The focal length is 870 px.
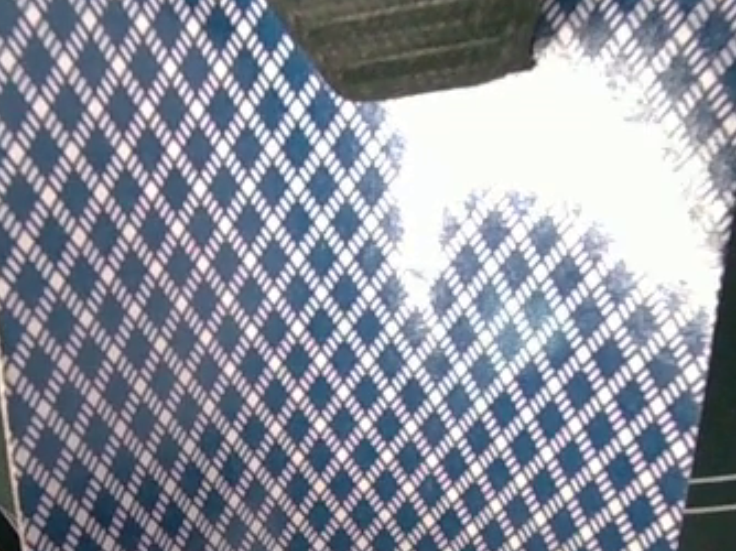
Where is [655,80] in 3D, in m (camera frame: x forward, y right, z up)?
(0.066, 0.021, 0.014)

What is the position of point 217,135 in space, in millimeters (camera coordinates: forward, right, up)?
(65, -11, 10)

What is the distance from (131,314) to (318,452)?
1.9 cm

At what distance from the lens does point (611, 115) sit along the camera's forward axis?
0.217ft

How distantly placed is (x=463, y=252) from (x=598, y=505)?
0.024 m

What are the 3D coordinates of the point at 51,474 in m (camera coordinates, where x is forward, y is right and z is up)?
(0.066, -0.025, -0.016)

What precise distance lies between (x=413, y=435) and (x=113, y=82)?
3.5 centimetres

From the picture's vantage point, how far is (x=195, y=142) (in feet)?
0.213

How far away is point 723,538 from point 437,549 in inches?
5.58

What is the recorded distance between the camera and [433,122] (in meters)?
0.066

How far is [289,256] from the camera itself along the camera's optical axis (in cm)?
6.7

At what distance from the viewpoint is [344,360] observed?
2.71 inches

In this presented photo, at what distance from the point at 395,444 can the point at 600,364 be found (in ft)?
0.057

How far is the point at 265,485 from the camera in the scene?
0.070 m

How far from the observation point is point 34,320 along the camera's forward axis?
65 millimetres

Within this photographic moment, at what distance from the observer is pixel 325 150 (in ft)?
0.217

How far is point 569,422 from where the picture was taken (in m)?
0.069
